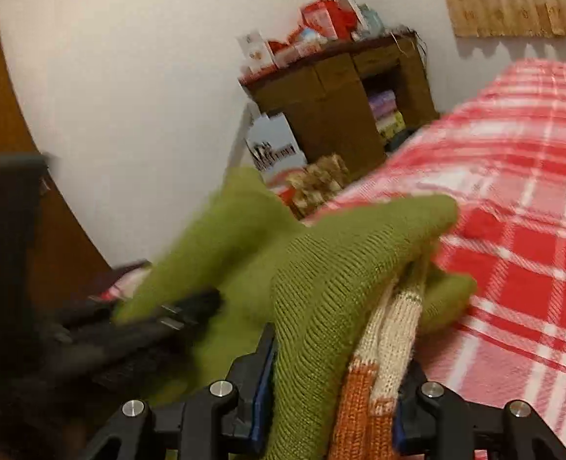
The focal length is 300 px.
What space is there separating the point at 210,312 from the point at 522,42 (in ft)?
6.95

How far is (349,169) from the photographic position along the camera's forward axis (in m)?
1.47

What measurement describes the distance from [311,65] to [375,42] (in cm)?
54.8

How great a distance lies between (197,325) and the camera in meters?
0.14

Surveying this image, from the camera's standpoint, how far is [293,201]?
1.39 meters

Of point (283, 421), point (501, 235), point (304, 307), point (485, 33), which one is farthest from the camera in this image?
point (485, 33)

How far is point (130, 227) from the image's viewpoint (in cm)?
136.6

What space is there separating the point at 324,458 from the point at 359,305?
4.2 cm

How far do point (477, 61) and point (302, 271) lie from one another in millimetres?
2154

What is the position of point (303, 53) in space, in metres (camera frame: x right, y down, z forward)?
(0.069, -0.805, 1.196)

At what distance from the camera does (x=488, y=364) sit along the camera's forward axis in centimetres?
9.9

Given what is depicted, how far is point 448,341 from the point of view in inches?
4.67

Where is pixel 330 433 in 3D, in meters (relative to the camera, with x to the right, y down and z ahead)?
(0.010, 0.051, 0.062)

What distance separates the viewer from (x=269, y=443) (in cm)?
6.3

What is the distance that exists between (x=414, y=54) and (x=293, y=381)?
215.9cm

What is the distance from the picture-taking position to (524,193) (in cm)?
17.5

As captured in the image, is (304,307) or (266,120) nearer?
(304,307)

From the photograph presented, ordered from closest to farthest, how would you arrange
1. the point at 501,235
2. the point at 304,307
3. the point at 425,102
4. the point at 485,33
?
the point at 304,307, the point at 501,235, the point at 485,33, the point at 425,102

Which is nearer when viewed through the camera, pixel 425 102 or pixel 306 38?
pixel 306 38

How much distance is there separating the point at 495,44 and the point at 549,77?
132.2 cm

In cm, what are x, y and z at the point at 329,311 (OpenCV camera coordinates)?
(1.2, 2.2, 7.8)

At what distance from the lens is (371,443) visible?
0.198 feet
